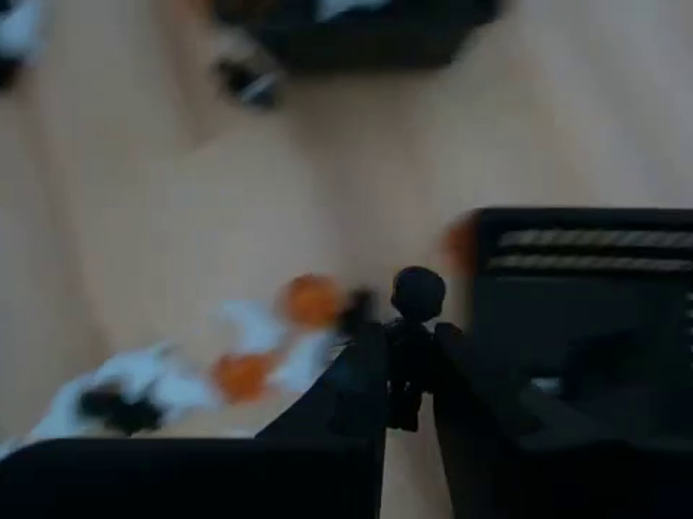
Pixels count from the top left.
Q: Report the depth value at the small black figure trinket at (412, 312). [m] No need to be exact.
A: Approximately 0.10 meters
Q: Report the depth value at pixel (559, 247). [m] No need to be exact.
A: Approximately 0.17 meters
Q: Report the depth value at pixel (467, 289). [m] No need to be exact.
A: Approximately 0.20 meters
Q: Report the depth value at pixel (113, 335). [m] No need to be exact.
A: Approximately 0.22 meters
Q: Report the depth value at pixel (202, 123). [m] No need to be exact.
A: Approximately 0.23 meters
